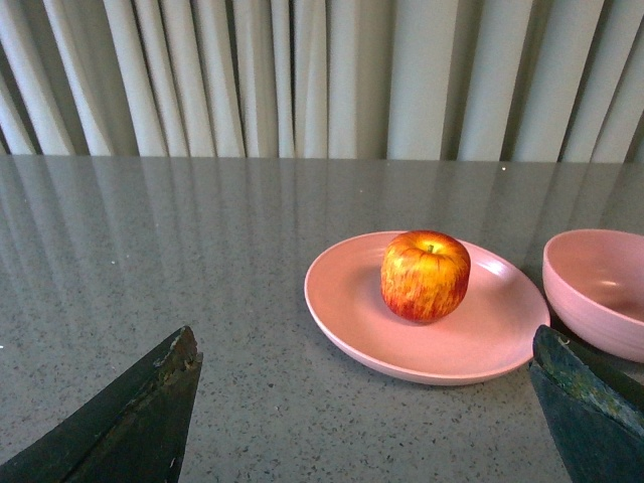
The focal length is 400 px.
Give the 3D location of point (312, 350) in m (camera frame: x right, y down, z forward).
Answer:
(-0.007, 0.078, 0.303)

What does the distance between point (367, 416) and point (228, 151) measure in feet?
1.87

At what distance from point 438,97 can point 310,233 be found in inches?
14.57

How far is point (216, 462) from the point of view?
22.5cm

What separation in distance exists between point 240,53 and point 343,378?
53.8 cm

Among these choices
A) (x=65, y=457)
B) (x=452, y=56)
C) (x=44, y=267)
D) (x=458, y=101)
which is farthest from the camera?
(x=458, y=101)

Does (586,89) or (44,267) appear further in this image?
(586,89)

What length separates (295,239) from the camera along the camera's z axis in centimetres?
45.8

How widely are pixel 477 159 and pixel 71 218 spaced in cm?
65.1

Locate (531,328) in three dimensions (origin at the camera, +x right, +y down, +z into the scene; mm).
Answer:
(158, 61, 299)

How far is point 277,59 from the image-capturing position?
0.63 meters

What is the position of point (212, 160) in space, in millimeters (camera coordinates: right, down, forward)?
(-193, -154, 710)

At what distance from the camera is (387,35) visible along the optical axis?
0.64 meters

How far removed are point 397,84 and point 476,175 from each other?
0.20 m

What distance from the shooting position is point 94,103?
67.2cm

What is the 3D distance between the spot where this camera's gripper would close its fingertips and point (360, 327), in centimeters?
22.2

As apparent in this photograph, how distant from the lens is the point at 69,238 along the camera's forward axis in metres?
0.46

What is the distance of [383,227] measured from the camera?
1.598 ft

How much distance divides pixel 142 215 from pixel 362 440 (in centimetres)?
40.3

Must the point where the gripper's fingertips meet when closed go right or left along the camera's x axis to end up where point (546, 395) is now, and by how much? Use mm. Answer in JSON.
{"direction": "right", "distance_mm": 43}

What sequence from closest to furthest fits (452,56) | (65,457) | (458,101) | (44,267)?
(65,457) < (44,267) < (452,56) < (458,101)

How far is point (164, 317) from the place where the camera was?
336 millimetres

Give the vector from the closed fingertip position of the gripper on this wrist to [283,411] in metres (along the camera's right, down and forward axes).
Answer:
(-0.033, 0.083, 0.153)

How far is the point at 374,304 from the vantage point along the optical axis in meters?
0.35

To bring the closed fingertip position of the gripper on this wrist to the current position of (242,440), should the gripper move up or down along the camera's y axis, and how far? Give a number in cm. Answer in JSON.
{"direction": "down", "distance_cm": 9.3}

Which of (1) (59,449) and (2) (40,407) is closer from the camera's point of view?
(1) (59,449)

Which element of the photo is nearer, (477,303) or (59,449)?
(59,449)
